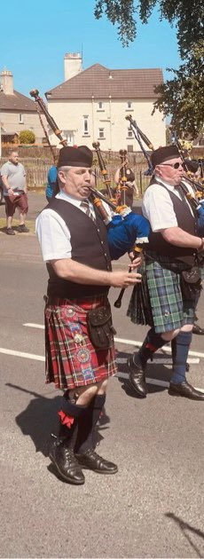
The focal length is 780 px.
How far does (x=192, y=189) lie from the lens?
5926 mm

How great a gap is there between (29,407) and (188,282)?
4.60 feet

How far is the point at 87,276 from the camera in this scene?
12.8 feet

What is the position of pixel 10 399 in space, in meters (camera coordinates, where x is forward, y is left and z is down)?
(5.66, 0.66, 0.87)

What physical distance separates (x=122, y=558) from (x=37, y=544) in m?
0.40

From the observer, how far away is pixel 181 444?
469 cm

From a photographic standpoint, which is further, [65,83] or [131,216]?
[65,83]

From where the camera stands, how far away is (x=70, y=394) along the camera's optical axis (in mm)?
4152

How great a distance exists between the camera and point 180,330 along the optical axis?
5.52m

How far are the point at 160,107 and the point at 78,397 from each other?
17.8 meters

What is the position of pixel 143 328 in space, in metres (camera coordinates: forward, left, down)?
(7.94, -0.42, 0.50)

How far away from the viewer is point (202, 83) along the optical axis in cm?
1994

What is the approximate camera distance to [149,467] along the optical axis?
14.3ft

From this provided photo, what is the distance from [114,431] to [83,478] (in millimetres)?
775

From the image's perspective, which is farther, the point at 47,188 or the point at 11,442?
the point at 47,188

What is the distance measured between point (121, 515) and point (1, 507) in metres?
0.61

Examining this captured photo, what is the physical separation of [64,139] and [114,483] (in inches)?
77.6

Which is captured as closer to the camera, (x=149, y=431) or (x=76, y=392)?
(x=76, y=392)

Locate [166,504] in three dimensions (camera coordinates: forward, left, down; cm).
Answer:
(388, -32, 112)

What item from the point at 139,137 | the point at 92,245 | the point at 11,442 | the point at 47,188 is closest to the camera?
the point at 92,245

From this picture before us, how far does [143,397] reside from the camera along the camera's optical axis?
568 centimetres

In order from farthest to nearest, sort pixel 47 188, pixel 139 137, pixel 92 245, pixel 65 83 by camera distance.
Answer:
1. pixel 65 83
2. pixel 47 188
3. pixel 139 137
4. pixel 92 245

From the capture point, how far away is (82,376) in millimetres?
4020
